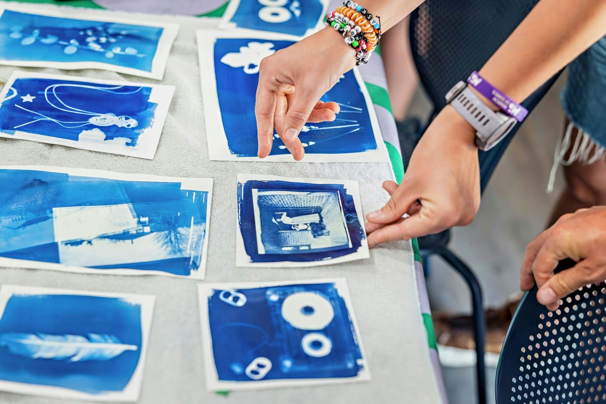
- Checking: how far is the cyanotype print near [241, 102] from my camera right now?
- about 786 mm
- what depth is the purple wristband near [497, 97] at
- about 670 mm
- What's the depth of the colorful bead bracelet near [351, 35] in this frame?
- about 731 mm
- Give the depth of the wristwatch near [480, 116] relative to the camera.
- about 669 mm
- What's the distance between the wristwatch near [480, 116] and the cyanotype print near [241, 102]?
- about 252 mm
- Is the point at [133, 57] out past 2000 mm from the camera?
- no
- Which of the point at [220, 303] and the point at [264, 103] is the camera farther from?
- the point at [264, 103]
